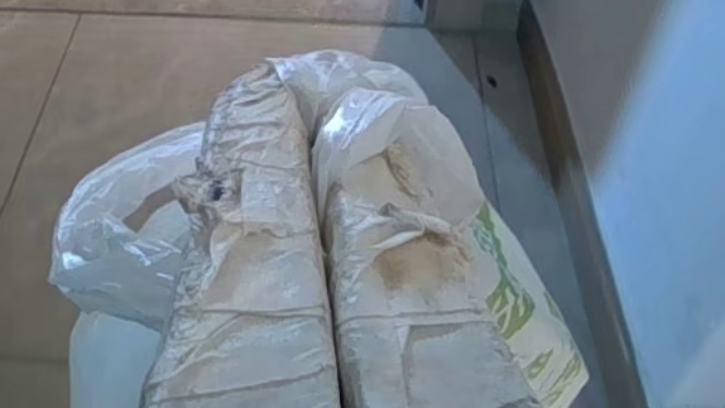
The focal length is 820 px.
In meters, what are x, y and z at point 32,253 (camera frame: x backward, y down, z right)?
(-0.932, 0.060, -0.393)

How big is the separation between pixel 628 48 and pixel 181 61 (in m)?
0.616

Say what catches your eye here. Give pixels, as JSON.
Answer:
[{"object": "trash bag", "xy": [519, 306]}]

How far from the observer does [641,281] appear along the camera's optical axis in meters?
0.848

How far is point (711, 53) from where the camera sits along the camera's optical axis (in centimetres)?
71.5

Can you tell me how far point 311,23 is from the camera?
1.260 meters

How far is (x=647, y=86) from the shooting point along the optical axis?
842mm

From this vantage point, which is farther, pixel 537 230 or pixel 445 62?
pixel 445 62

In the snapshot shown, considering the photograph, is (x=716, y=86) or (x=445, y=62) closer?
(x=716, y=86)

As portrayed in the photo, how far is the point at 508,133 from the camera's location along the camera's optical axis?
1131 mm

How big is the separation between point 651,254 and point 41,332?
626 millimetres

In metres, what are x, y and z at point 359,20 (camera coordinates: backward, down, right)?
(-1.272, -0.286, -0.009)

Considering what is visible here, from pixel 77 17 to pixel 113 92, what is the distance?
19.8cm

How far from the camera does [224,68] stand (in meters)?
1.182

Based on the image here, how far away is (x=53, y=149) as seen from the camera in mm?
1045

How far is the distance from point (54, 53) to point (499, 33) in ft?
2.213

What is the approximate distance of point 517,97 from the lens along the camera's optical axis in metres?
1.179
